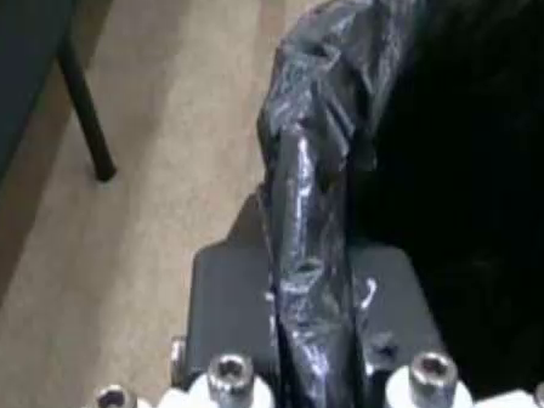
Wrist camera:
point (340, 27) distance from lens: 14 cm
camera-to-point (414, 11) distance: 16 cm
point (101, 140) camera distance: 79 cm
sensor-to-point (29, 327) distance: 67 cm
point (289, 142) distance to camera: 12 cm
